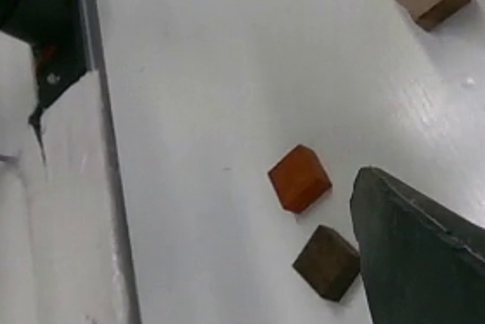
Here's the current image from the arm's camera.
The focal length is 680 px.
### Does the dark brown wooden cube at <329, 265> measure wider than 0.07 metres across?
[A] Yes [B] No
[B]

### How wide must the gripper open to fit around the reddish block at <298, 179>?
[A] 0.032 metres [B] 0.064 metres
[A]

